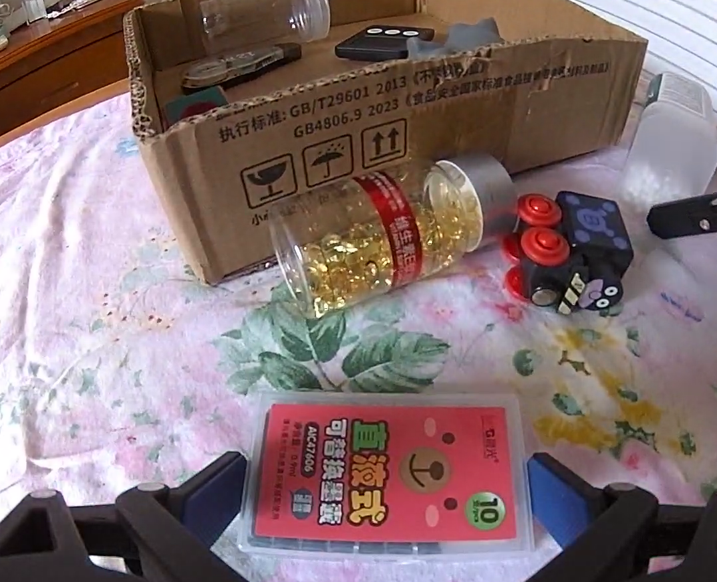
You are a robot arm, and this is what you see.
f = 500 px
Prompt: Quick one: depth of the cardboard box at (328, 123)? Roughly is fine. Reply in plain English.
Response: It's about 173 mm away.

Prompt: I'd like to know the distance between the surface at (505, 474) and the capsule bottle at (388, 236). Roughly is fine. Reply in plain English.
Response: Roughly 87 mm in a straight line.

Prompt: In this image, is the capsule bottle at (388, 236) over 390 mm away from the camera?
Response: no

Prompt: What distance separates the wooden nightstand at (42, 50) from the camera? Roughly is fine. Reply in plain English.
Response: Roughly 769 mm from the viewpoint.

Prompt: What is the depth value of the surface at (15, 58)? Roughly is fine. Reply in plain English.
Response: Roughly 738 mm from the viewpoint.

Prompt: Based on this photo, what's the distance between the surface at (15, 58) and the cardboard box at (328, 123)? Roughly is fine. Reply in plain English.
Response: Straight line: 981 mm.

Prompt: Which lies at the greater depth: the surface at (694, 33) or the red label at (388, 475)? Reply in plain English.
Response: It's the surface at (694, 33).

